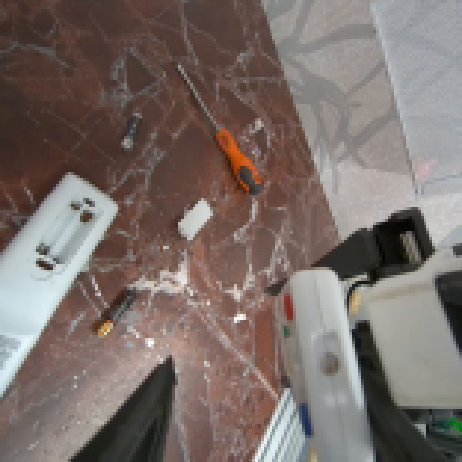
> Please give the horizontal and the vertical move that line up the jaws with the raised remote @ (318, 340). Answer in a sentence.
Centering the claw on the raised remote @ (318, 340) means moving it 1.7 centimeters right and 3.2 centimeters up.
